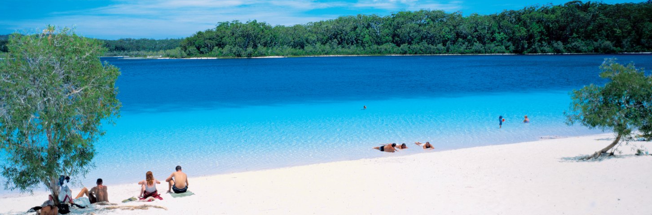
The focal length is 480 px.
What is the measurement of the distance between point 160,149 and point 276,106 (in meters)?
17.7

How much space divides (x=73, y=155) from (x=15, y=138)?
4.45 ft

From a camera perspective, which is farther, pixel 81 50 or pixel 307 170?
pixel 307 170

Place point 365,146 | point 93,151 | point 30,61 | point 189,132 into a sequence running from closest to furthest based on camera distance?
point 30,61 → point 93,151 → point 365,146 → point 189,132

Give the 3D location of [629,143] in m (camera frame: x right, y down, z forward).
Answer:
(10.66, 1.28, 17.69)

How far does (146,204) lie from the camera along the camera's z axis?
11227mm

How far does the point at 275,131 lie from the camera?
2504 cm

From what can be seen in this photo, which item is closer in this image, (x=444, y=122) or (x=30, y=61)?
(x=30, y=61)

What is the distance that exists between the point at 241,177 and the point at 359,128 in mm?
11905

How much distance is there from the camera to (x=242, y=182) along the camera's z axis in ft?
45.1

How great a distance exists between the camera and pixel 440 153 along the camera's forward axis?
18.1 metres

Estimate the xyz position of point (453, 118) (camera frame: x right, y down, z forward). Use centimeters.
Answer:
(760, 65, 2935)

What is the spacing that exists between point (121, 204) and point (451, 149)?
12781 millimetres

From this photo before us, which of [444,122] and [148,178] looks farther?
[444,122]

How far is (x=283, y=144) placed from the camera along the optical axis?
2123 cm

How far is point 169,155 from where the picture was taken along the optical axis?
19.1m

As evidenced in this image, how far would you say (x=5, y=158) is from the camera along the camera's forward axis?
1825 centimetres

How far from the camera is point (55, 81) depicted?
9.31m

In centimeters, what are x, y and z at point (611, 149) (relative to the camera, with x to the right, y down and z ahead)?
(938, 139, 1651)

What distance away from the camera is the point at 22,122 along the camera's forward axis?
30.2 feet

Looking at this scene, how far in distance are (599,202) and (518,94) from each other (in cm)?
3742

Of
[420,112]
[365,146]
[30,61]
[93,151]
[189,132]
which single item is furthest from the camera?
[420,112]

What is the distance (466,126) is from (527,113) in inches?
292
